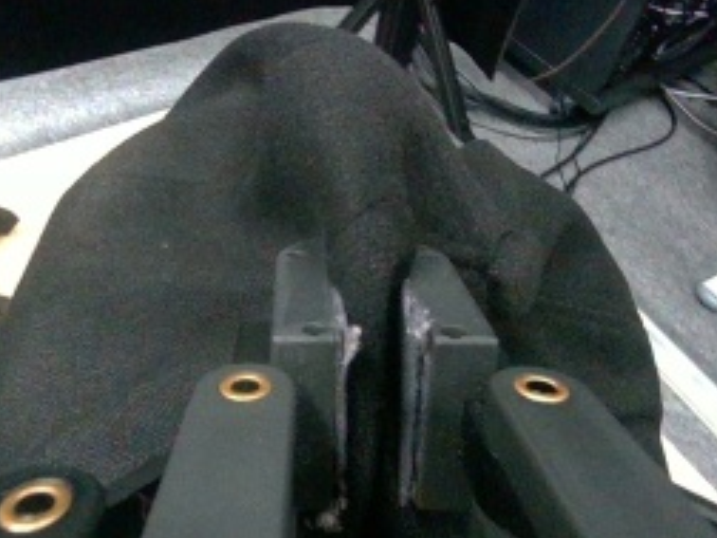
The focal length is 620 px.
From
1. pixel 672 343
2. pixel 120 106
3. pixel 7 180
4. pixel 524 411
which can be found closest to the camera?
pixel 524 411

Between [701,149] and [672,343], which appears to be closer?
[672,343]

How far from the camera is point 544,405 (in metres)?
0.07

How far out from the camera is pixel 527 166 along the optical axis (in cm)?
163.7

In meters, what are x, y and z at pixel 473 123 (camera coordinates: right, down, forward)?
(0.306, -0.393, 1.712)

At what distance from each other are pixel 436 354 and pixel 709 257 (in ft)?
5.45

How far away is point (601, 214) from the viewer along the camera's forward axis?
1563 mm

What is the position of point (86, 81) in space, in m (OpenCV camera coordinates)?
(-0.717, -0.496, 1.557)

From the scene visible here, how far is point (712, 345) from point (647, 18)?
834 millimetres

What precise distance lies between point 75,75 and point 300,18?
2.205 ft

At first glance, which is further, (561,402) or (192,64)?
(192,64)

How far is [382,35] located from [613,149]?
2.264 ft

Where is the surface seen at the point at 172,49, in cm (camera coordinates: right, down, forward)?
(-52.7, -61.9, 169.1)

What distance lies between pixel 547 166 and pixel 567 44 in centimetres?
31.6

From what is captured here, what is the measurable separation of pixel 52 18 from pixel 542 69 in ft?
4.20

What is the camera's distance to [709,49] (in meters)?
1.89

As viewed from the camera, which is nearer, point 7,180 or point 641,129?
point 7,180

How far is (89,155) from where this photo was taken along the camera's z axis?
0.59 m

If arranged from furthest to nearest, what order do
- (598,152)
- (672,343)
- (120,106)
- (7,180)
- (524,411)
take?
(598,152), (120,106), (672,343), (7,180), (524,411)

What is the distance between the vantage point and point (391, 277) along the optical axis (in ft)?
0.33

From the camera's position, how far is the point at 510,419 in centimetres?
7.0

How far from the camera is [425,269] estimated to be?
0.337 feet

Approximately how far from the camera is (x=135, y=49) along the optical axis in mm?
1631
